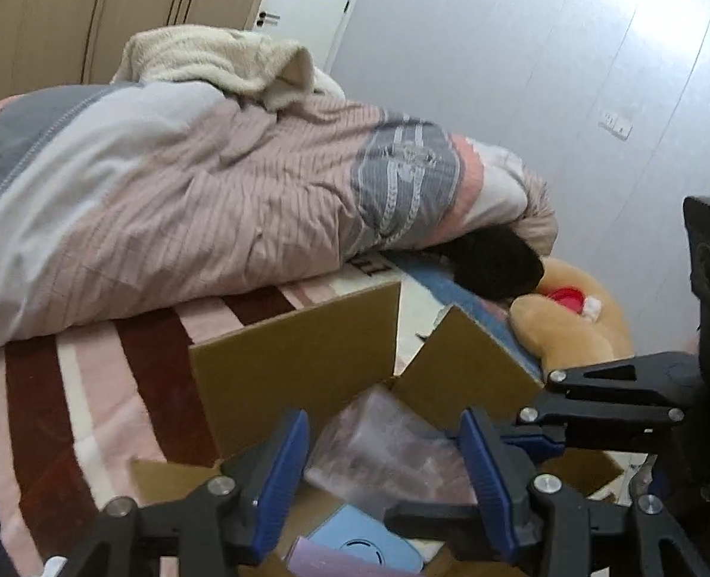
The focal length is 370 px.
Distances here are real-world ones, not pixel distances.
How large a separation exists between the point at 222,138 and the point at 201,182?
7.08 inches

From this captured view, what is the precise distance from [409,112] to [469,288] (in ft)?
6.622

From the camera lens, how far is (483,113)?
1.868m

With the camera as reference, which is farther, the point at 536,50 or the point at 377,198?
the point at 536,50

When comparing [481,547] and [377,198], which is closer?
[481,547]

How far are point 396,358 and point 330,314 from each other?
25.2 cm

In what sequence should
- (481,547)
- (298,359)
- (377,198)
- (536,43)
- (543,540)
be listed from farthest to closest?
(536,43), (377,198), (298,359), (481,547), (543,540)

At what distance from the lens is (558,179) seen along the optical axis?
1665 millimetres

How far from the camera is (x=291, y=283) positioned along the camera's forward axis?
47.6 centimetres

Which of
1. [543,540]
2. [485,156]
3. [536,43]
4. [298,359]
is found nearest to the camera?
[543,540]

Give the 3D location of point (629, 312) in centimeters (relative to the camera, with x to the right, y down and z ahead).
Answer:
(143.4, 9.4, 151.9)

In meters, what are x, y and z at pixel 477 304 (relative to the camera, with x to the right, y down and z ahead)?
(0.196, 0.024, 0.564)

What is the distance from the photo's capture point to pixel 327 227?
45.9 centimetres

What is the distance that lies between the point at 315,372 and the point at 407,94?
7.999 feet

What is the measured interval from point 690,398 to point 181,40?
843 mm

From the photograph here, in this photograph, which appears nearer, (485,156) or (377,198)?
(377,198)

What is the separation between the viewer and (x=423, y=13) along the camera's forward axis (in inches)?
75.70

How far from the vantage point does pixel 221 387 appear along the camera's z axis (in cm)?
15.8

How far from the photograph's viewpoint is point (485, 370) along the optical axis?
0.204m

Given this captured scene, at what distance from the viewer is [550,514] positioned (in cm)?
6.0

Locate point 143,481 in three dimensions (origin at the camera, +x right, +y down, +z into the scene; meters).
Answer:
(-0.078, 0.066, 0.101)

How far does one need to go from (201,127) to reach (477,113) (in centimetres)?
186.4

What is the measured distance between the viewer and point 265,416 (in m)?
0.184
